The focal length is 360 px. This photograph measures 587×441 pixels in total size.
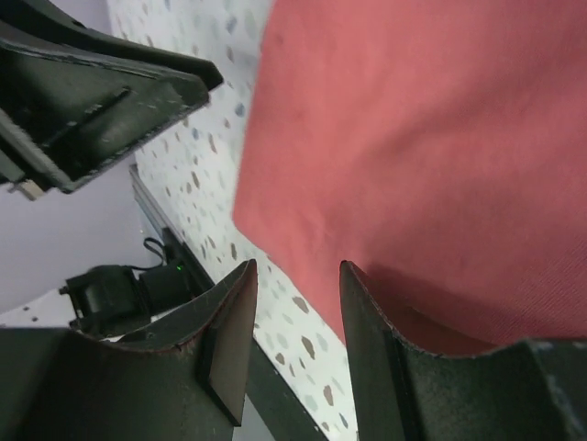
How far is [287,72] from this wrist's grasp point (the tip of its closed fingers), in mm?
95

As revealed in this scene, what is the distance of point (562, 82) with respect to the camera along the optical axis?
8.8 centimetres

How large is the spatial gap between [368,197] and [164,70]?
10.5 cm

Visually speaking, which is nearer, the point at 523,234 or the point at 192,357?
the point at 192,357

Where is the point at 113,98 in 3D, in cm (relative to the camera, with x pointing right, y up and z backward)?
(-8.4, 5.7, -16.1)

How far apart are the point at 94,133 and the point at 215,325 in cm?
13.3

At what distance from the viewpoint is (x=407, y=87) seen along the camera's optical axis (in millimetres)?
122

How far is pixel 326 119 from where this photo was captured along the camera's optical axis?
0.532 ft

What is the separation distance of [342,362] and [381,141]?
0.568 feet

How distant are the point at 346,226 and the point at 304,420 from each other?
0.815ft

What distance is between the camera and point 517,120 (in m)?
0.098

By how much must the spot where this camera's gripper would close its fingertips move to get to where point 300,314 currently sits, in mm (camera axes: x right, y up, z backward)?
(1, -52, -137)

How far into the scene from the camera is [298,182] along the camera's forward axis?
188 millimetres

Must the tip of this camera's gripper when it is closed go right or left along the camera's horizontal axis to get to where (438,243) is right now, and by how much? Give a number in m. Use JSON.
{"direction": "right", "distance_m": 0.050}

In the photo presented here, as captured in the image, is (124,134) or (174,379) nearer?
(174,379)

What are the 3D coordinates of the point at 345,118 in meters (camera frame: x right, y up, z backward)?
(0.019, 0.045, -0.153)

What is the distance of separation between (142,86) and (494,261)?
158mm

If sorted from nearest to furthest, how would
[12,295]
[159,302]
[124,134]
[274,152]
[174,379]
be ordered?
[174,379] < [124,134] < [274,152] < [159,302] < [12,295]

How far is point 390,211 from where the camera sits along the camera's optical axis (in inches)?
5.60

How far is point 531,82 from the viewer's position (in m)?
0.093

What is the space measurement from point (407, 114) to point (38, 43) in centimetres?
15.3

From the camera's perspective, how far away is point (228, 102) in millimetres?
284

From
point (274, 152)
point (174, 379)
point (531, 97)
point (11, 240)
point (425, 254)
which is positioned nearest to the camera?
point (174, 379)

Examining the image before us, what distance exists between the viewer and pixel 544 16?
0.285 feet

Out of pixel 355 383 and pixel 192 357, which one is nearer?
pixel 192 357

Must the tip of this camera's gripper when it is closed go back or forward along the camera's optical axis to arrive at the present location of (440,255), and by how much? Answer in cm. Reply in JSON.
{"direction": "back", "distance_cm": 2.1}

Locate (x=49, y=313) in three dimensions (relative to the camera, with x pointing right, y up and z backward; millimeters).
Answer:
(-280, -98, -398)
